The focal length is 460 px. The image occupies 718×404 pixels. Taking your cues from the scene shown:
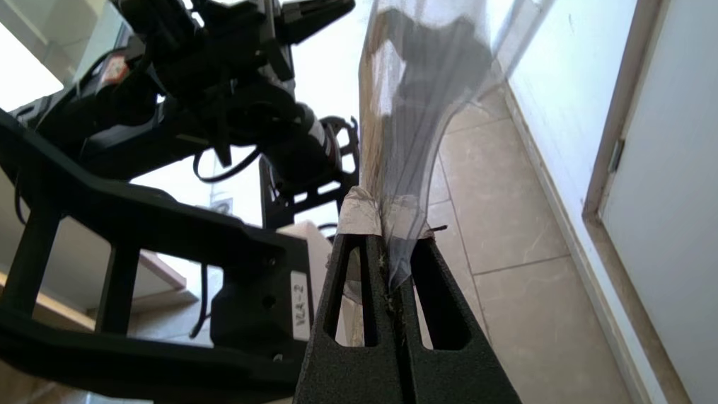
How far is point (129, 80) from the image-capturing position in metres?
0.472

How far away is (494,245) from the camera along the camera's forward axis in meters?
1.505

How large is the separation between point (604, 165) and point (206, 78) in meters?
0.954

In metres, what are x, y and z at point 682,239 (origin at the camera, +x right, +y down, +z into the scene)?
(0.578, 0.068, 0.841)

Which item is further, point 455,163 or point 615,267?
point 455,163

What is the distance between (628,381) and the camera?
1.136 m

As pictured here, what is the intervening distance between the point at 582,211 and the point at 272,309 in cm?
119.4

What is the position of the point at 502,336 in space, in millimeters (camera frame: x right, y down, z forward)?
(413, 387, 1326)

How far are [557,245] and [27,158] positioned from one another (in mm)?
1465

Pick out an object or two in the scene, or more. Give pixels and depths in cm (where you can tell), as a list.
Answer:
- tiled floor [523, 308]: 135.9 cm
- sleeve [414, 110]

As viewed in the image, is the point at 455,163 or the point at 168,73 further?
the point at 455,163

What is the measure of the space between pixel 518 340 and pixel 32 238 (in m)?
1.319

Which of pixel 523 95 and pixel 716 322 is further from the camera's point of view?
pixel 523 95

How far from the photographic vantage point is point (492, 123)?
1.802 m

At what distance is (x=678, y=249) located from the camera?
86.0cm

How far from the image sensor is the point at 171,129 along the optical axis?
518 millimetres

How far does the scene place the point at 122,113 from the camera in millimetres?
495

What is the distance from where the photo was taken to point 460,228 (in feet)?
5.158
